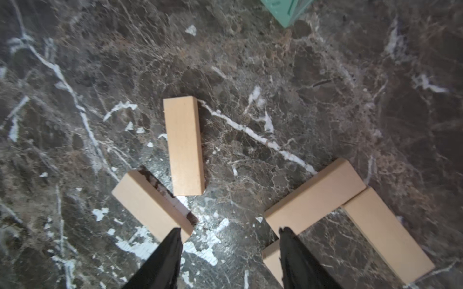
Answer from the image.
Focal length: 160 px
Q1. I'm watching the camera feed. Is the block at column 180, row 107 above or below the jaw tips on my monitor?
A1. In the photo, the block at column 180, row 107 is above the jaw tips.

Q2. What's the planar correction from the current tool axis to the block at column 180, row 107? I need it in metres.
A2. The gripper should go 0.047 m to the left and 0.049 m up.

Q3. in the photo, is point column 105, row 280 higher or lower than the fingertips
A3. In the photo, point column 105, row 280 appears lower than the fingertips.

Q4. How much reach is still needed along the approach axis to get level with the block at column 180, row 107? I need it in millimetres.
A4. It's 88 mm.

